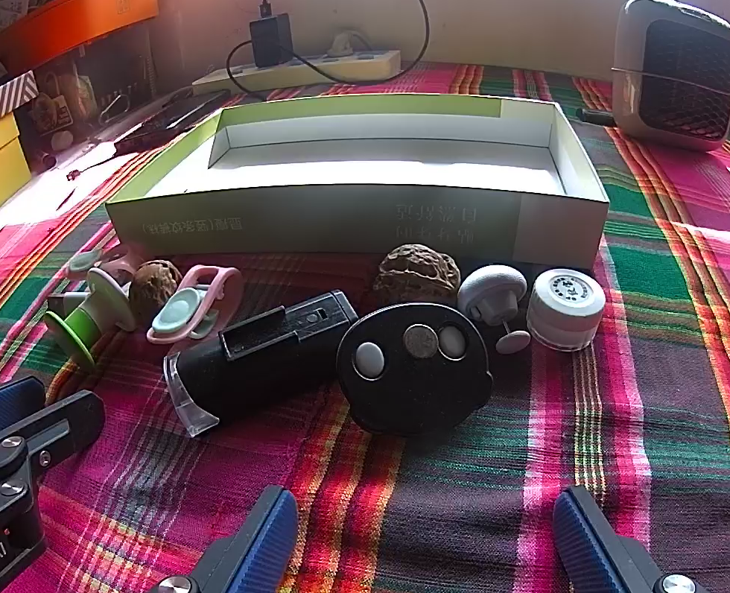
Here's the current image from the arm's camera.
How far is pixel column 276, row 173 from where the picture was taken? Roughly is fine.
0.29 m
Range to pixel column 471, row 87? Roughly is fine.
0.45 m
Distance of pixel column 336, row 522 from the lens? Roughly is fine.
0.11 m
I'm wondering how far pixel column 366, row 127 is from pixel column 313, row 421. Roughly is fine.
0.24 m
Is pixel column 366, row 127 in excess of 0.69 m from the lens? (Y/N)
N
